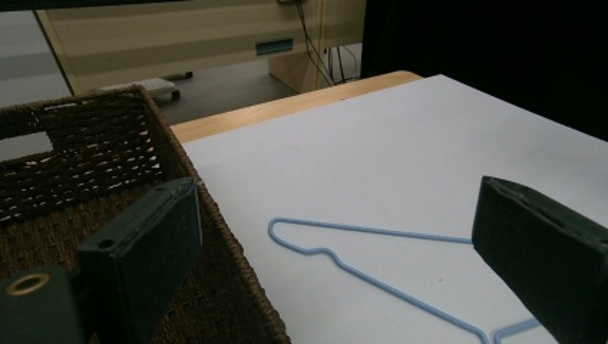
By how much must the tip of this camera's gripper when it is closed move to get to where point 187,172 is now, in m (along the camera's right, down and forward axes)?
(-0.096, -0.007, 0.115)

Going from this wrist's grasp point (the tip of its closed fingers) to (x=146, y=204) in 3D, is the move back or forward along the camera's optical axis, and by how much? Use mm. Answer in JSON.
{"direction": "back", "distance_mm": 37}

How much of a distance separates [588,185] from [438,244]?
0.258 m

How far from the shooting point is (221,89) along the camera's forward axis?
191.3 cm

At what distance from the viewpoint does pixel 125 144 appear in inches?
13.22

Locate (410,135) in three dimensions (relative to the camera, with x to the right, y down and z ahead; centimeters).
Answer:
(16.8, -5.8, 49.2)

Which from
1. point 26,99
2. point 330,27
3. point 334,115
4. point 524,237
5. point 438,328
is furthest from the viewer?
point 330,27

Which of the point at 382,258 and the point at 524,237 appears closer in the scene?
the point at 524,237

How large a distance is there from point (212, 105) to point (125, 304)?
5.923 ft

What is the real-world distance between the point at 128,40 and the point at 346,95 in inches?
39.75

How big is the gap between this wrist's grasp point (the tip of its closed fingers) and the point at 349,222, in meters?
0.237

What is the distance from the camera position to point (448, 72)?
3.683 ft

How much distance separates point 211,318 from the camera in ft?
0.798

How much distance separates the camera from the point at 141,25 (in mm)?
1190

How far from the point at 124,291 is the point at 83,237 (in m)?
0.303

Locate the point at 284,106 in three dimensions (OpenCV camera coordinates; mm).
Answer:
(-37, -123, 584)

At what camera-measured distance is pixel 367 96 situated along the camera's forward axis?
0.601 meters

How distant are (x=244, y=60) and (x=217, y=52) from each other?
146 mm

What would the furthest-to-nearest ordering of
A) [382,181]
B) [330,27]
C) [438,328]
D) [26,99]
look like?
[330,27], [26,99], [382,181], [438,328]

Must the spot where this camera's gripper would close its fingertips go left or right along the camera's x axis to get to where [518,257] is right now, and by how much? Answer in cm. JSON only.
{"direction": "right", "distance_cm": 4.3}

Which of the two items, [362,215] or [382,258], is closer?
[382,258]

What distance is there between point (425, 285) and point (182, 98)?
1.815m

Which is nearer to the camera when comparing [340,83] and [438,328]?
[438,328]

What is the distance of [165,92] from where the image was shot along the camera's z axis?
1.735 meters

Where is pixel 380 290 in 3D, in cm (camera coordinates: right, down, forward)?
(6.9, 10.7, 28.0)

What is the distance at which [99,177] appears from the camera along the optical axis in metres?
0.336

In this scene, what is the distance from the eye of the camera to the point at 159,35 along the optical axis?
4.095 ft
